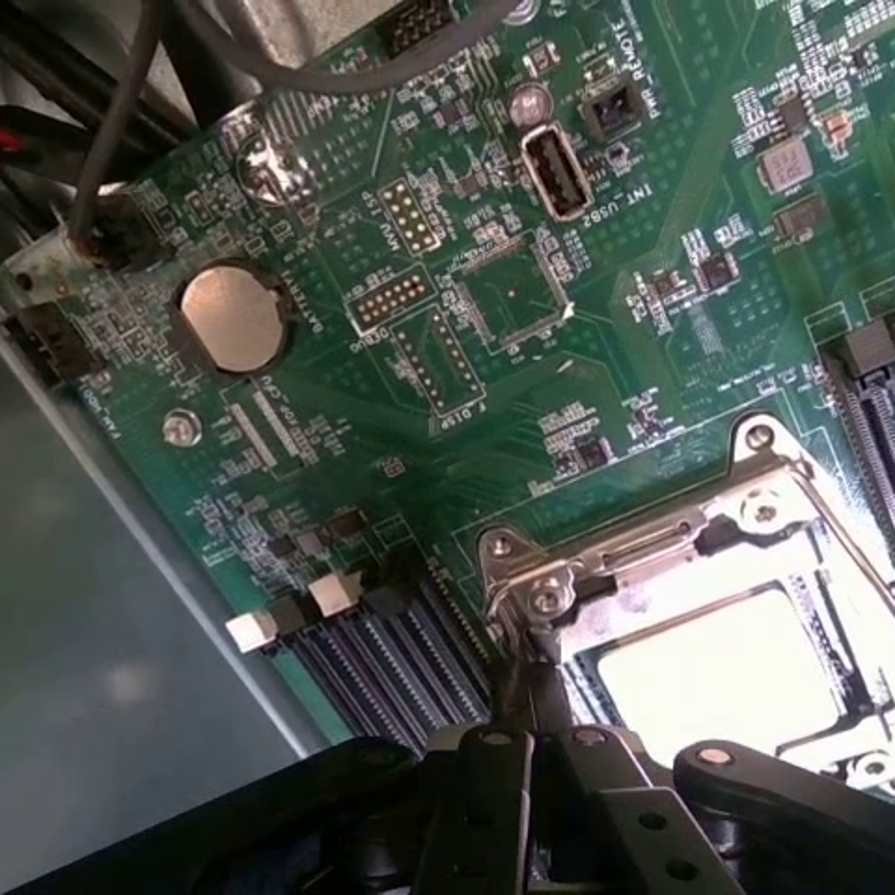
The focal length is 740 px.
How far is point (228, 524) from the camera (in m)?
0.160
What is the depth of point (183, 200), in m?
0.135
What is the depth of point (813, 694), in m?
0.155
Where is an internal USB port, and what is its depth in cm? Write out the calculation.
Position in the image: (549, 153)
Edge pixels: (536, 129), (577, 216)
Apparent size = √((577 - 536)² + (216 - 129)²) = 96 px
Real size ≈ 1.5 cm
Distance from the camera = focal length × real size / apparent size = 740 × 1.5 / 96 = 11.6 cm
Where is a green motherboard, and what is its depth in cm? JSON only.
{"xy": [593, 243], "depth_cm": 13.1}
